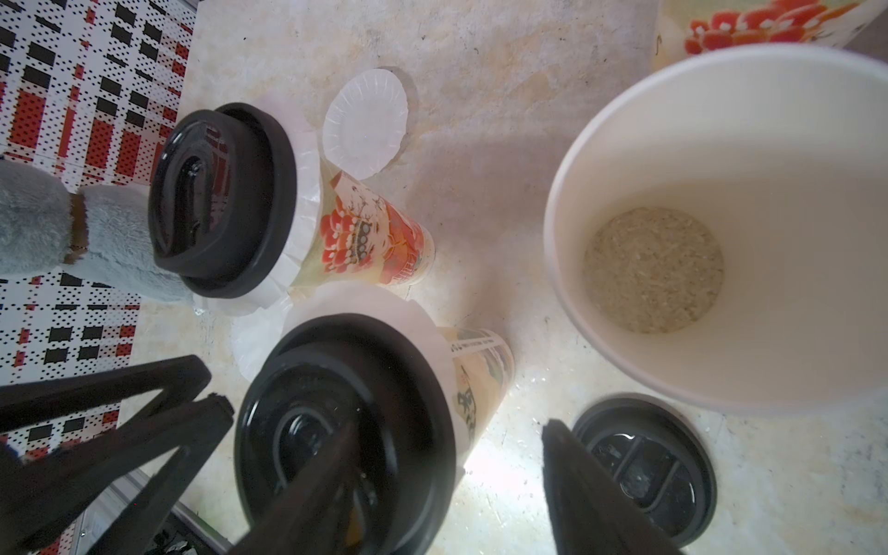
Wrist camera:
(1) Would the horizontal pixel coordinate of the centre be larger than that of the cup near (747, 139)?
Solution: No
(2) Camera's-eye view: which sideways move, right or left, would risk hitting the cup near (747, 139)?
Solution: Right
